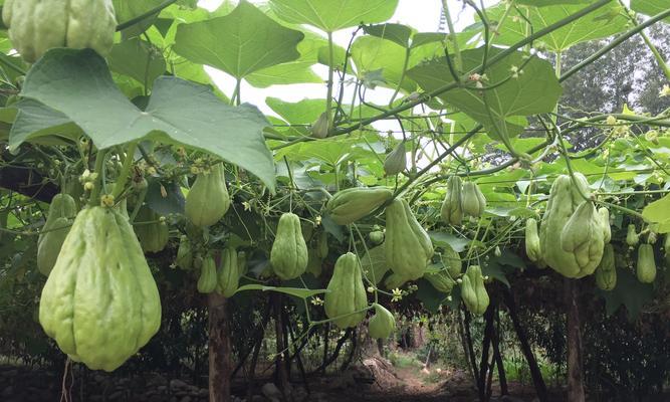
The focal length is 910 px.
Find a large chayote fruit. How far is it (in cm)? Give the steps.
Position in the image: (99, 291)
Opposite edges: (99, 368), (101, 207)
Size in pixels = √((101 - 99)² + (368 - 207)²) = 161 px
True size ≈ 14.1 cm
Depth = focal length × true size / size in pixels = 910 × 14.1 / 161 = 79.7 cm
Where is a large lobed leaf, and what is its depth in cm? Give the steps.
Position in the image: (159, 119)
Opposite edges: (26, 78), (271, 155)
Size in pixels = √((271 - 26)² + (155 - 78)²) = 257 px
True size ≈ 22.1 cm
Depth = focal length × true size / size in pixels = 910 × 22.1 / 257 = 78.3 cm
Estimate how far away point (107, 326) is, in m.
0.779
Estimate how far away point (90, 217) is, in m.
0.842
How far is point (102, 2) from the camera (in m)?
0.821
